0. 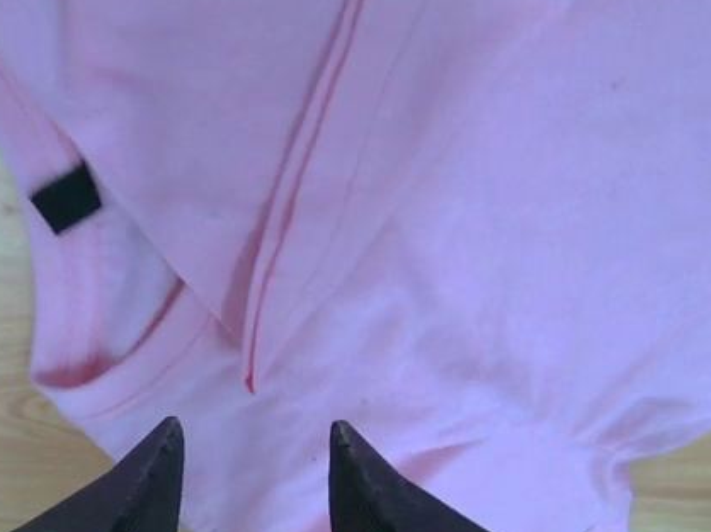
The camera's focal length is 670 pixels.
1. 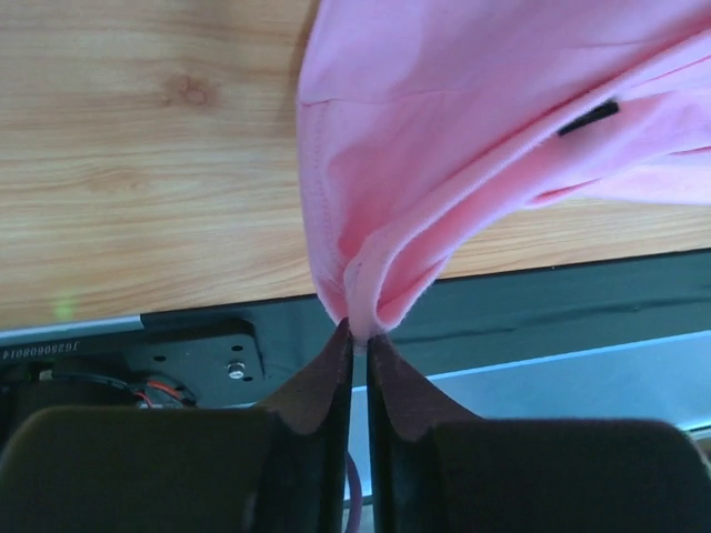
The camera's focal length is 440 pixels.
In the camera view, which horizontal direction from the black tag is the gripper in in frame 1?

Left.

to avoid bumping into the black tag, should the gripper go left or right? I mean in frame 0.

Right.

